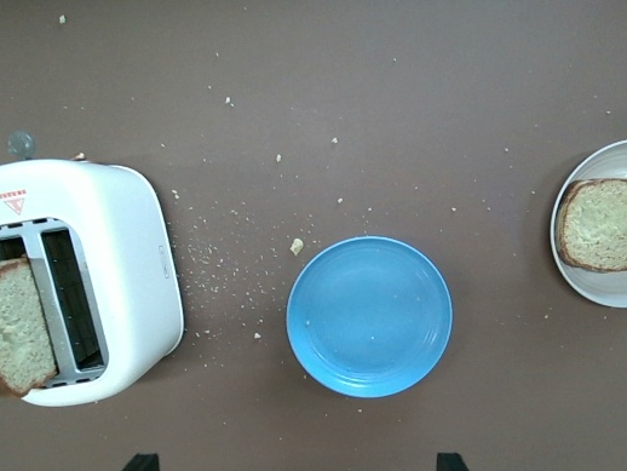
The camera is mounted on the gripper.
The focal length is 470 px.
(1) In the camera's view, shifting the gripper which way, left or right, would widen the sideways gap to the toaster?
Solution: right
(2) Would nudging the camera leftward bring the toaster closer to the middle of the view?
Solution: yes
